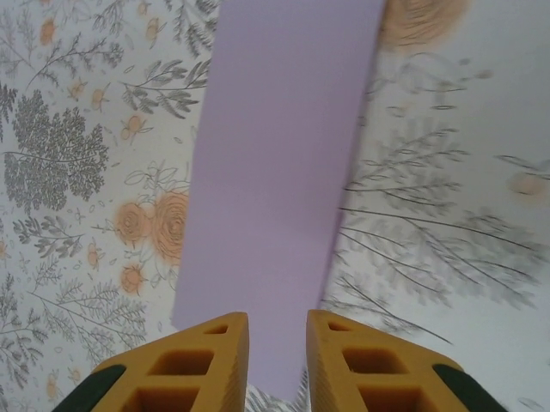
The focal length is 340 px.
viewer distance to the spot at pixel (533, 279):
12.5 cm.
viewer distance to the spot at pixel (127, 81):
23.4 cm.
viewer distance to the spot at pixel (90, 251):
25.6 cm.
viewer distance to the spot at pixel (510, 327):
12.8 cm.
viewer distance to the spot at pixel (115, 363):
6.5 cm.
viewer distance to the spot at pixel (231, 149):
19.1 cm.
